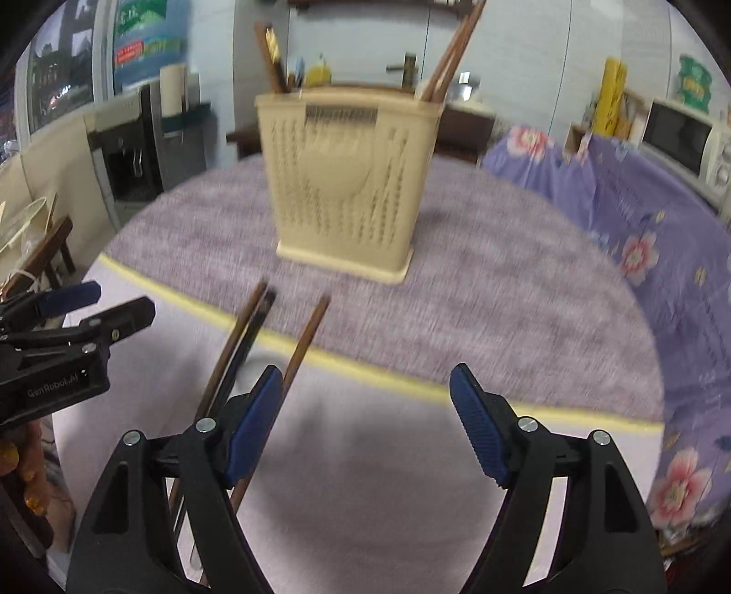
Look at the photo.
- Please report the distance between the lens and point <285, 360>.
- 0.189 metres or so.
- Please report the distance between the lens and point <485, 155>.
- 0.660 metres or so.
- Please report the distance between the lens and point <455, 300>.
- 0.243 metres or so.
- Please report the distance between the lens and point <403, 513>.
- 0.121 metres or so.
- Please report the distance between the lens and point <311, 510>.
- 0.119 metres or so.
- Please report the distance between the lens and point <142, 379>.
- 0.159 metres or so.
